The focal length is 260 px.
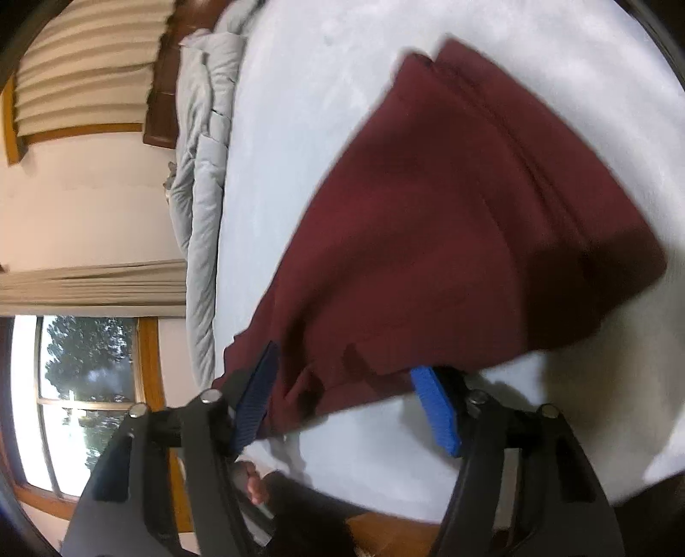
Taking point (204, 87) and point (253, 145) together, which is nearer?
point (253, 145)

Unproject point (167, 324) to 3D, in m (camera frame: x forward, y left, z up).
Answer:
(1.361, 1.100, -0.259)

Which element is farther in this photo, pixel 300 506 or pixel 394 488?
pixel 300 506

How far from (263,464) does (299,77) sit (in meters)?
0.742

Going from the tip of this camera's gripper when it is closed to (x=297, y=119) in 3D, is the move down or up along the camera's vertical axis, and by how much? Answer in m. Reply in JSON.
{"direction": "up", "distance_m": 0.247}

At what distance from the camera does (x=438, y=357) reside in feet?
0.328

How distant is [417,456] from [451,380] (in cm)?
9.2

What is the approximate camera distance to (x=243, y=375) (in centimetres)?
9.6

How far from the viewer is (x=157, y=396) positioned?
117.6 cm

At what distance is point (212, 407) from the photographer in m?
0.070

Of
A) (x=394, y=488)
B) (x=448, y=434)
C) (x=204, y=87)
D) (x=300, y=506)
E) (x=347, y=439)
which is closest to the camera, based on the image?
(x=448, y=434)

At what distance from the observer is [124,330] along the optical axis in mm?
1224

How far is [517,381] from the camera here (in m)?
0.092

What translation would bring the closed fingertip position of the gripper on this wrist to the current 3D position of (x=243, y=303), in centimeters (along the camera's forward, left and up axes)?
(39.3, 21.0, -0.7)

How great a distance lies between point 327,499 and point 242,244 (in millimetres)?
496

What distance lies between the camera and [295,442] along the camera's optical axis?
0.314 meters

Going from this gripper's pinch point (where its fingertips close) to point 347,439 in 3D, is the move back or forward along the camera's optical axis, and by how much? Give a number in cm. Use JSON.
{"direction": "forward", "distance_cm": 8.1}

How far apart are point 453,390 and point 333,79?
0.282 metres

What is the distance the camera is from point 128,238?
1408 millimetres

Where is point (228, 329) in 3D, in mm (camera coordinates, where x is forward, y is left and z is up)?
(683, 323, -131)

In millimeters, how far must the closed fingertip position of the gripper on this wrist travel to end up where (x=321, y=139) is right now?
209

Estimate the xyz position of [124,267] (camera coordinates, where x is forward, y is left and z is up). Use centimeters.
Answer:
(126.3, 141.3, 9.8)

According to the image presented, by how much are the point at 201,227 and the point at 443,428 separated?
0.937 meters

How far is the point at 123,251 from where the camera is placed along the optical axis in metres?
1.343

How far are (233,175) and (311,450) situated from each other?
2.369 ft

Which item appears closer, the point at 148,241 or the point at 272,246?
the point at 272,246

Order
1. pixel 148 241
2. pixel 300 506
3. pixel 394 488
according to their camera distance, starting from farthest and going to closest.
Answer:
1. pixel 148 241
2. pixel 300 506
3. pixel 394 488
